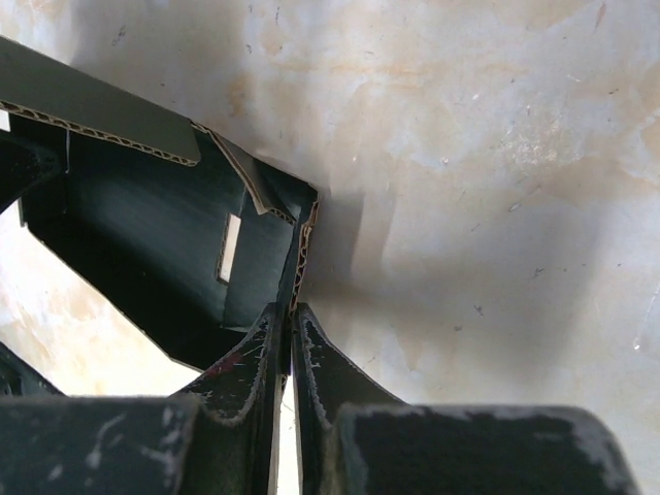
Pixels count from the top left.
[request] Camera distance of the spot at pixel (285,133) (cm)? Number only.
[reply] 14.6
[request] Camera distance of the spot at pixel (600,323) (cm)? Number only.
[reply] 10.8
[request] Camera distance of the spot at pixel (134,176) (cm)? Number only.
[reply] 18.5
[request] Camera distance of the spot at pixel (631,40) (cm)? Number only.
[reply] 9.4
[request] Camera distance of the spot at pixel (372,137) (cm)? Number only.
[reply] 13.0
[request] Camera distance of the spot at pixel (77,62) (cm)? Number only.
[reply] 20.3
